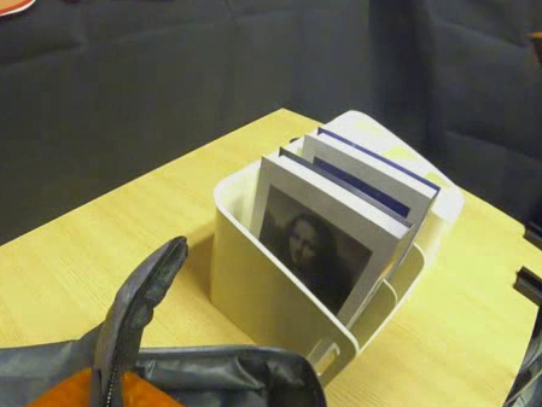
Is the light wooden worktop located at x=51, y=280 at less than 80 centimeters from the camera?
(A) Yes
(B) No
A

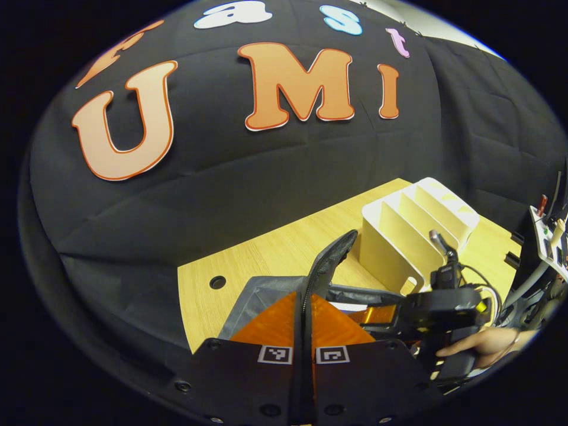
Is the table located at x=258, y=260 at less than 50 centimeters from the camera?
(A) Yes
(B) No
B

